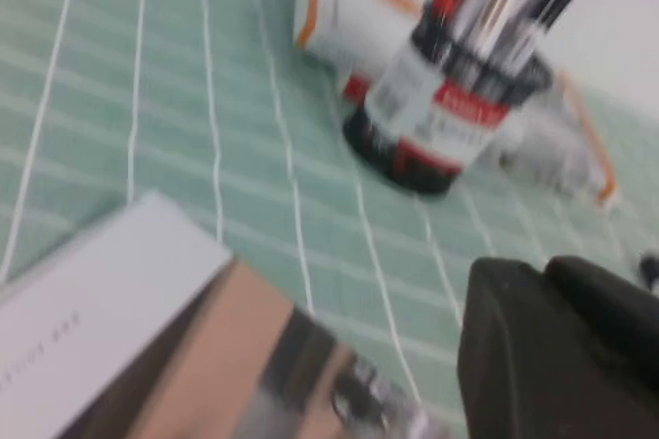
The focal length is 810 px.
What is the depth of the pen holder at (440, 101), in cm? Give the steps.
Actual size ~ 9.4 cm
Edges: (392, 181), (479, 58)
Apparent size = sqrt((479 - 392)**2 + (181 - 58)**2) = 151 px
Distance from the camera = focal length * actual size / apparent size = 810 * 9.4 / 151 = 50.4 cm
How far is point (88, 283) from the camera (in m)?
0.322
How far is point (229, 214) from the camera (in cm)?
41.5
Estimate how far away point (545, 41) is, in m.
0.834
